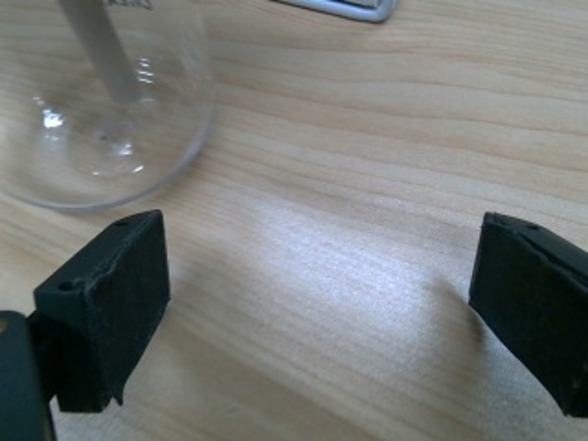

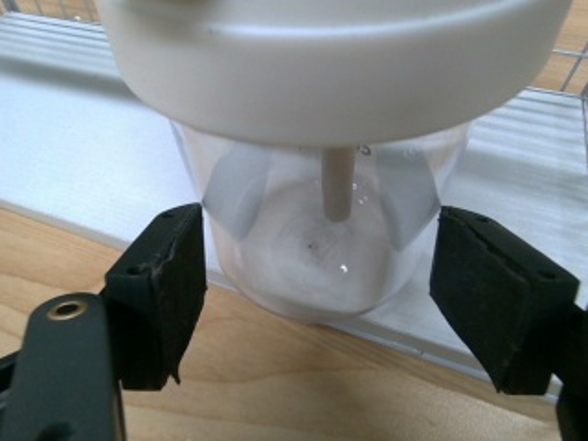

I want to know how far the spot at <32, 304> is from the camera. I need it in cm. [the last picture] 16.0 cm
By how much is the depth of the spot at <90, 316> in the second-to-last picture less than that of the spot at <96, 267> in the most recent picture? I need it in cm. 11.0 cm
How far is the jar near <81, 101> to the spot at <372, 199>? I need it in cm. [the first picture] 10.7 cm
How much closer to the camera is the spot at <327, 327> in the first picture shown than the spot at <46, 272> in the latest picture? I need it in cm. 6.8 cm
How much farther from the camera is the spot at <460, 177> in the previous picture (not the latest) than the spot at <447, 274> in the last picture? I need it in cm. 3.0 cm
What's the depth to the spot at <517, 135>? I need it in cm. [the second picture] 18.5 cm
